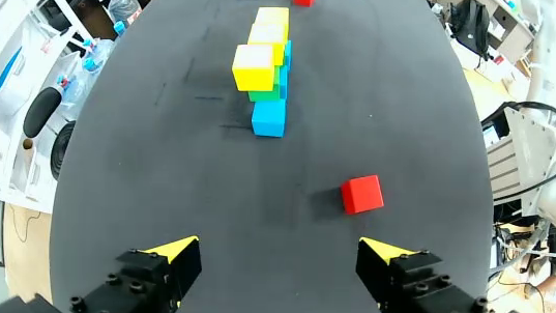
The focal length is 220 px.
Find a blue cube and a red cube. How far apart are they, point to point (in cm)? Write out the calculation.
Blue cube: at (269, 115), depth ~ 20.8 cm
Red cube: at (361, 193), depth ~ 18.6 cm
Gap across the image ~ 11.1 cm
Depth gap = 20.8 - 18.6 = 2.2 cm
Straight-line distance = sqrt(gap across the image**2 + depth gap**2) = sqrt(11.1**2 + 2.2**2) = 11.3 cm
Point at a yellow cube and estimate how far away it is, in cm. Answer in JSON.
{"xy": [253, 67], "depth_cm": 15.7}
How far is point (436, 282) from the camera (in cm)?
5.3
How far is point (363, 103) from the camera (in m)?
0.247
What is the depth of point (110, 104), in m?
0.258
